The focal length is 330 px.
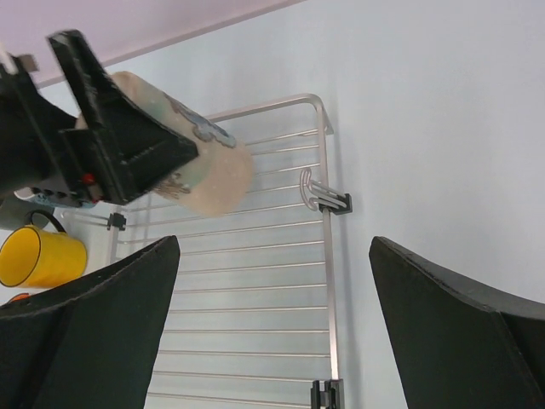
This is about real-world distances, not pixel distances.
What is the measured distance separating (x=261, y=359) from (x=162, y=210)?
266 millimetres

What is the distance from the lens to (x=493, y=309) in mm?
69

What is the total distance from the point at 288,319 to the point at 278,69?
1.203ft

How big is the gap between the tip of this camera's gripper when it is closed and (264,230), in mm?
297

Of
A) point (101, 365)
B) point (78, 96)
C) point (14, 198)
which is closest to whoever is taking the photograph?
point (101, 365)

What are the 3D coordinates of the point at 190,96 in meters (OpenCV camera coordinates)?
(-0.146, -0.186, 0.563)

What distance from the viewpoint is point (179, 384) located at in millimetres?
426

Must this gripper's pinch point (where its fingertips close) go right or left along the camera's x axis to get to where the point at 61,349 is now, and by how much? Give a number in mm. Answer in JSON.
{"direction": "left", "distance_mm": 46}

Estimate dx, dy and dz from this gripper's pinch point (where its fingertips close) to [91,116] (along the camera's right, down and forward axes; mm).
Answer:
(-105, -69, 40)

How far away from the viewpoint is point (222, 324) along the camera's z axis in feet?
1.406

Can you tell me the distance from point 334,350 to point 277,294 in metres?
0.119

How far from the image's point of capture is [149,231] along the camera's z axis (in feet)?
1.682

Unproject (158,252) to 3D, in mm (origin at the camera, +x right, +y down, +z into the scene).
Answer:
(-45, 18, 129)

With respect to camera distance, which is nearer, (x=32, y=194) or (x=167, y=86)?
(x=32, y=194)

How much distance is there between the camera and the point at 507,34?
0.405 metres

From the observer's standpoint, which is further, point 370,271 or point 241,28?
point 241,28

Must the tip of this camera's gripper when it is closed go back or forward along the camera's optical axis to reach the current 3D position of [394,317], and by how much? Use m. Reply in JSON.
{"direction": "back", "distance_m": 0.031}

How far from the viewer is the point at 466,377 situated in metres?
0.074

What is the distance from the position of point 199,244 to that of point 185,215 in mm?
54

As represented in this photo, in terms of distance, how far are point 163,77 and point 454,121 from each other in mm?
486

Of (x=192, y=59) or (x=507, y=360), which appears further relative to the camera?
(x=192, y=59)

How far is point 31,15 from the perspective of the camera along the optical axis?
1.935ft

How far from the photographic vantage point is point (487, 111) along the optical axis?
1.272 ft

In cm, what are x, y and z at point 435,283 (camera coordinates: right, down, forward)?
(4.3, 2.1, 9.0)

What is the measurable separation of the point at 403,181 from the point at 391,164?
2.6 cm

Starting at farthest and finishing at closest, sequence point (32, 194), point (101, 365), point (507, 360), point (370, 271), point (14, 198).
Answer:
1. point (14, 198)
2. point (370, 271)
3. point (32, 194)
4. point (101, 365)
5. point (507, 360)

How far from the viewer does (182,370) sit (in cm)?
43.0
